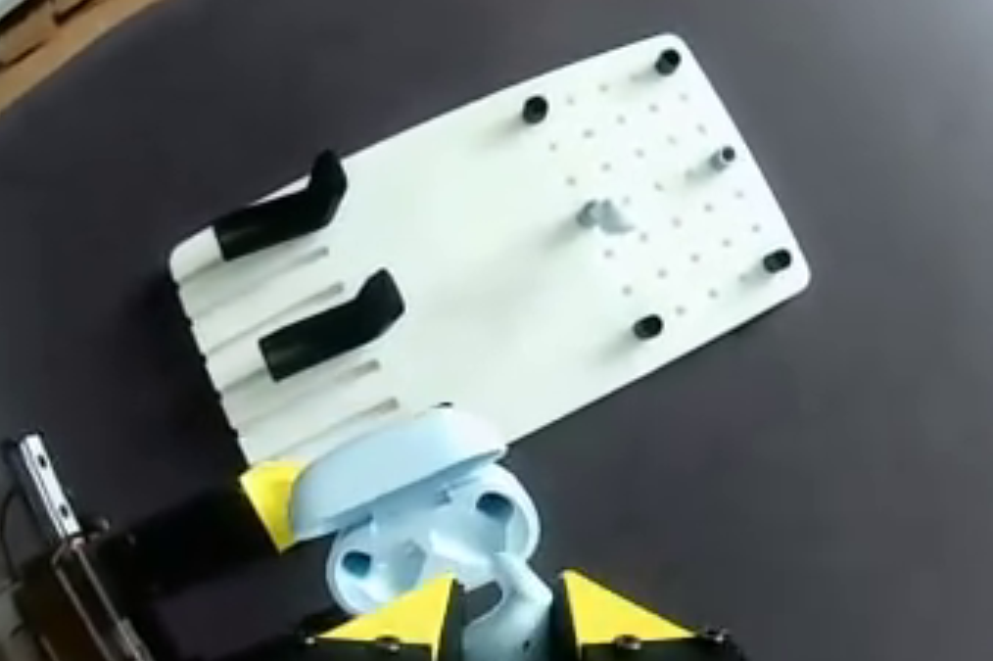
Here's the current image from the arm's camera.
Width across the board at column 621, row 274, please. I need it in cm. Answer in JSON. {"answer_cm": 15.8}
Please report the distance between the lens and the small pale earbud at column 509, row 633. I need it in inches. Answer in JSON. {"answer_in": 4.1}
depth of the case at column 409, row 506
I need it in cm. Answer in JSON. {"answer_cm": 13.0}
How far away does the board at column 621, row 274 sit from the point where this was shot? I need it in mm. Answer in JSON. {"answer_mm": 294}
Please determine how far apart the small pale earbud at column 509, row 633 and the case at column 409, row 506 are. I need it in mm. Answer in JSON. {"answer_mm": 38}
